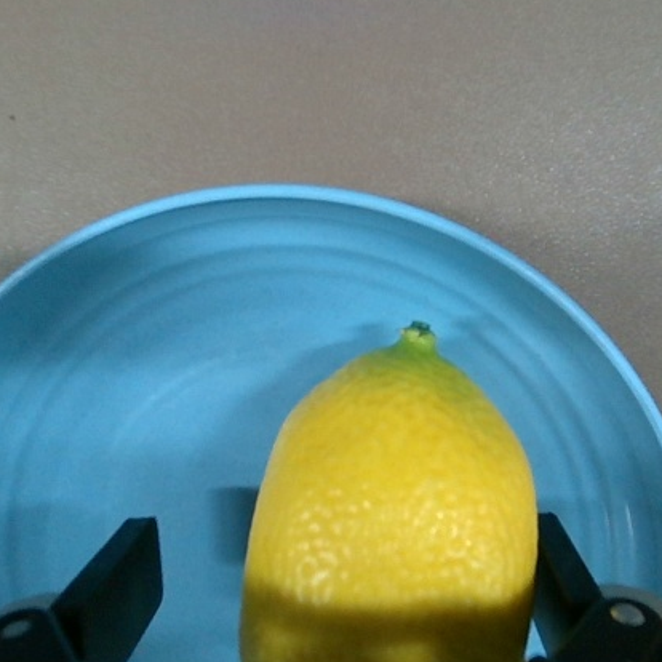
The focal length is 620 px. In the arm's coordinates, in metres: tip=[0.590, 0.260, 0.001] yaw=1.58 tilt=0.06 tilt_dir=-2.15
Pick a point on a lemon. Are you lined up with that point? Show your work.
Lemon: pixel (392, 552)
Where the gripper would land: (343, 523)
Gap right in the image ≈ 0.014 m
Gap up in the image ≈ 0.022 m, after correcting for the viewing angle (in raw pixels, the point is below the landing spot)
Image right, in the arm's axes = (cos(yaw), sin(yaw)) = (cos(1.58), sin(1.58)) = (-0.009, 1.000)
Image up, in the arm's axes = (-sin(yaw), cos(yaw)) = (-1.000, -0.009)
Move = gap right × image right + gap up × image up = 0.014 × (-0.009, 1.000) + 0.022 × (-1.000, -0.009) = (-0.022, 0.014) m
Target = tip + move = (0.590, 0.260) + (-0.022, 0.014) = (0.568, 0.274) m
Length of the move = √((-0.022)² + 0.014²) = 0.026 m
Lined up (within 0.02 m)? 0.026 ≥ 0.02, so no
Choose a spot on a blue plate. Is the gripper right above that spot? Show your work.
Blue plate: pixel (122, 382)
Where the gripper would land: (343, 523)
Gap right in the image ≈ -0.056 m
Gap up in the image ≈ 0.040 m
Image right, in the arm's axes = (cos(yaw), sin(yaw)) = (cos(1.58), sin(1.58)) = (-0.009, 1.000)
Image up, in the arm's axes = (-sin(yaw), cos(yaw)) = (-1.000, -0.009)
Move = gap right × image right + gap up × image up = -0.056 × (-0.009, 1.000) + 0.040 × (-1.000, -0.009) = (-0.039, -0.056) m
Target = tip + move = (0.590, 0.260) + (-0.039, -0.056) = (0.551, 0.204) m
Length of the move = √((-0.039)² + (-0.056)²) = 0.068 m
Lined up (within 0.02 m)? 0.068 ≥ 0.02, so no
